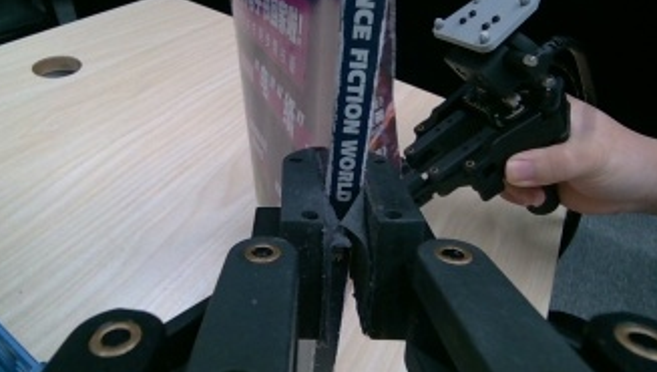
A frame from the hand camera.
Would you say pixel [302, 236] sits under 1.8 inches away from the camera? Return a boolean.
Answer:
false
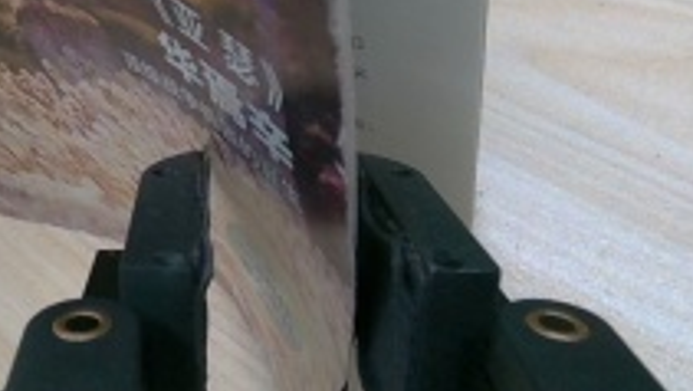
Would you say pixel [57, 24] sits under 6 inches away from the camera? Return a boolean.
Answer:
true
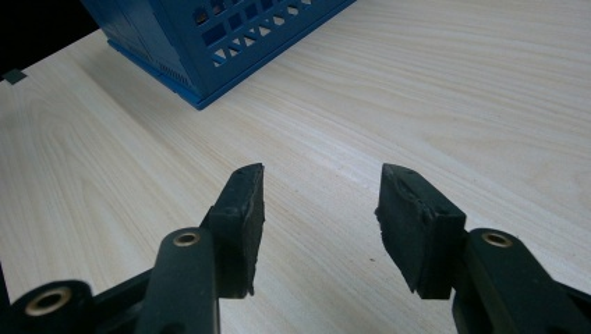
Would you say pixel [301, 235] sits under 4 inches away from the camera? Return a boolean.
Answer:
false
